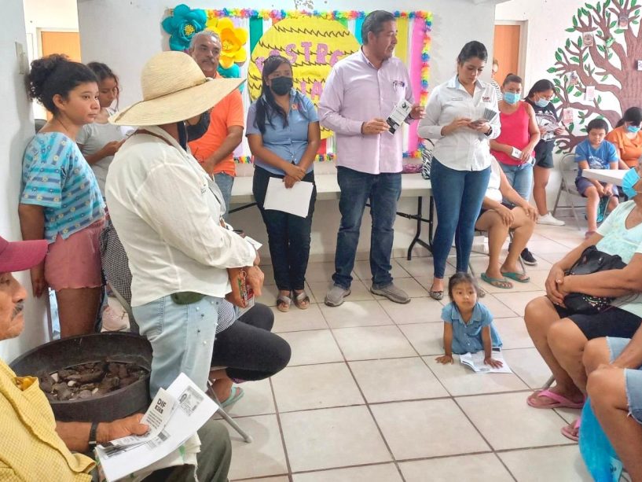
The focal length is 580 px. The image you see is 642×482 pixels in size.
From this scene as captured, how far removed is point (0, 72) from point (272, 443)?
164 cm

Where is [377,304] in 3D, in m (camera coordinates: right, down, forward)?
(0.37, 0.42, 3.79)

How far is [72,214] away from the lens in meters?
2.00

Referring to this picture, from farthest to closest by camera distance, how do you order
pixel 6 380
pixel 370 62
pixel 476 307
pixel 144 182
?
1. pixel 370 62
2. pixel 476 307
3. pixel 144 182
4. pixel 6 380

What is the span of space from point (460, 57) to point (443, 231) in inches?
43.5

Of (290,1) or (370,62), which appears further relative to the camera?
(290,1)

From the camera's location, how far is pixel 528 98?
19.1 ft

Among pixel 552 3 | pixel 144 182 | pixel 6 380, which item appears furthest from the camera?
pixel 552 3

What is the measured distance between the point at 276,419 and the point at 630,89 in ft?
20.0

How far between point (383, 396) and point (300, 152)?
5.32ft

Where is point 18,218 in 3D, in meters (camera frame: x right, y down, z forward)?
(-1.00, -0.08, 1.90)

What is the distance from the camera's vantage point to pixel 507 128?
483cm

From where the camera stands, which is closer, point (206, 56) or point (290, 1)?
point (206, 56)

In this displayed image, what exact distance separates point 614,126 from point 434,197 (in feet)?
13.2

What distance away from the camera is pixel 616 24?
6.41 metres

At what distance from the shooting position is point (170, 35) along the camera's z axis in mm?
4045

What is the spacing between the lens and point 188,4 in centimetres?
408

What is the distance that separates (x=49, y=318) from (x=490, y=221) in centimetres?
303

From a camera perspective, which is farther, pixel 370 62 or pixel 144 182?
pixel 370 62

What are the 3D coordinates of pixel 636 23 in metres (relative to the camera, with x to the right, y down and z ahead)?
(3.54, -2.43, 6.48)

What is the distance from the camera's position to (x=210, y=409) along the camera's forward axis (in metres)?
1.46

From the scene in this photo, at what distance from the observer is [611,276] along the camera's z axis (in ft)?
7.24

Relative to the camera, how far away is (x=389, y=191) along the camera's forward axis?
12.2 feet
